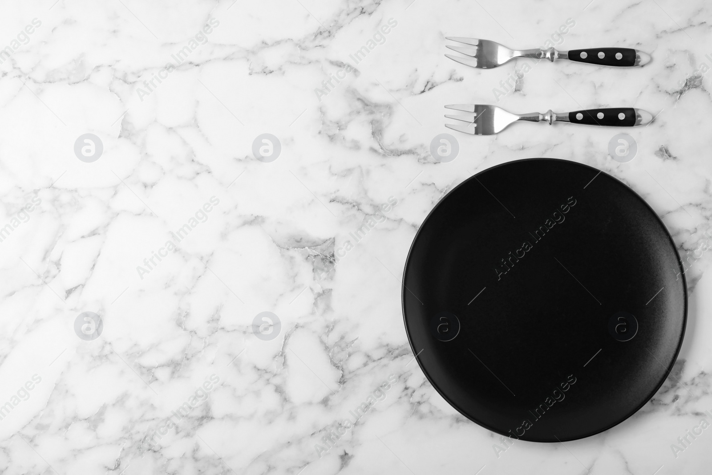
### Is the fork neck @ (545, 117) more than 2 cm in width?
no

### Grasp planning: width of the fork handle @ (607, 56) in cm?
1.4

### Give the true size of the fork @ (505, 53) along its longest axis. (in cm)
16.5

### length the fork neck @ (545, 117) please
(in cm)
4.1

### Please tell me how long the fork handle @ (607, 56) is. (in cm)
6.3

